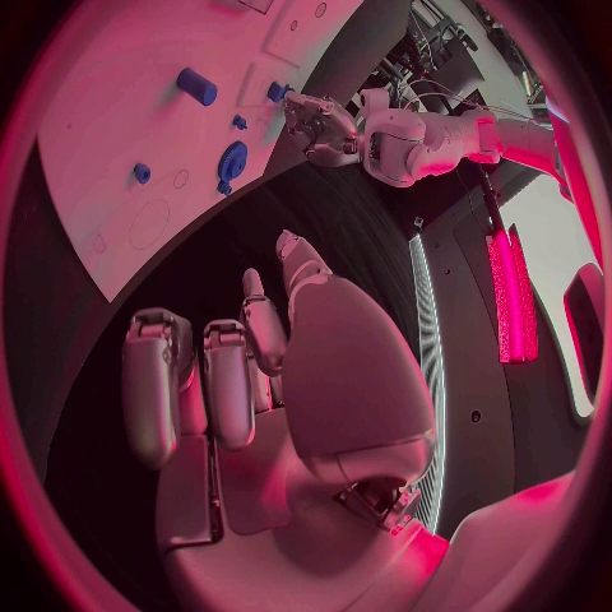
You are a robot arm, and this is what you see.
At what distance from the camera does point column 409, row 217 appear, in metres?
Roughly 2.131m.
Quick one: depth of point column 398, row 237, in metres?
It's about 2.044m away.
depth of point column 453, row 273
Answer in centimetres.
About 139.1cm from the camera.
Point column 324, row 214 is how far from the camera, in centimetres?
About 103.9cm from the camera.
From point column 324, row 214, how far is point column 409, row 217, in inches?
I'd say 75.6in.
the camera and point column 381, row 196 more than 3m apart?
Nope
